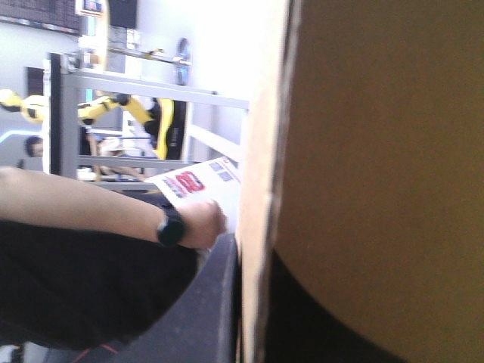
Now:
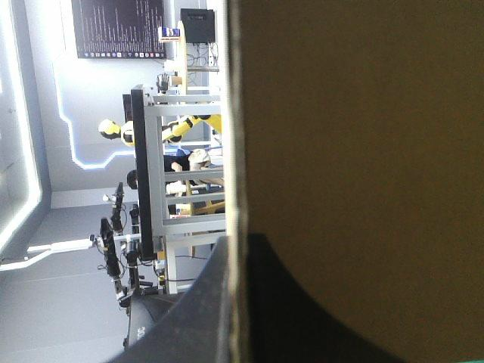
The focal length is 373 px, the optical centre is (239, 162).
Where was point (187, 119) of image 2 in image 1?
[102, 103]
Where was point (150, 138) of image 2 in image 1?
[66, 109]
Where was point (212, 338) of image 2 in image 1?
on the gripper
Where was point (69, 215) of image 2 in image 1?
out of view
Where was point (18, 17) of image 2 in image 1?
out of view
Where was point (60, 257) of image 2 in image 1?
out of view
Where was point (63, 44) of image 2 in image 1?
out of view
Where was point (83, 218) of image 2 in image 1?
out of view
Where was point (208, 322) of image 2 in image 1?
on the gripper
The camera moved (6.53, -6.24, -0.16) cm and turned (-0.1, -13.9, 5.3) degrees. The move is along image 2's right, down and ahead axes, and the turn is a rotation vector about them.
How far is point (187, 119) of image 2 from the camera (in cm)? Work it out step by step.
In image 1: (102, 103)
Lens distortion: small
Without the rotation = (102, 103) rotated by (0.1, 13.9, -5.3) degrees = (193, 114)
Disparity in x = 193 - 187 = 6 px, too small to triangulate
Depth by eye ~ 349.4 cm
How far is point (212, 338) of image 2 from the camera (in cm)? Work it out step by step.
In image 1: it moves with the camera, so can't triangulate
Depth by eye ~ 6.5 cm
